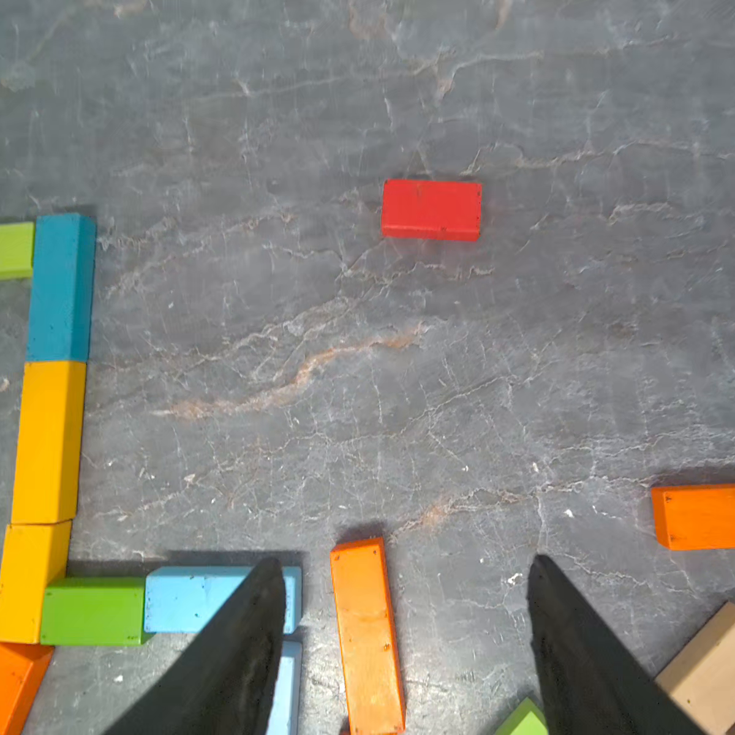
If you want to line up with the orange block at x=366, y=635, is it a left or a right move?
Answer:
left
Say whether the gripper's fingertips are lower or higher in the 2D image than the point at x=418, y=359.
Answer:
lower
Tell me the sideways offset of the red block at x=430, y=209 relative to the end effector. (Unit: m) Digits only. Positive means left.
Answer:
-0.012
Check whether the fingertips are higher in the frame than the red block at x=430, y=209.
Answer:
no
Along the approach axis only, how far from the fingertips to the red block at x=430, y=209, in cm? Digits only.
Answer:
20.0
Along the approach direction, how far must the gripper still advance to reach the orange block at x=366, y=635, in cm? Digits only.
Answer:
7.5
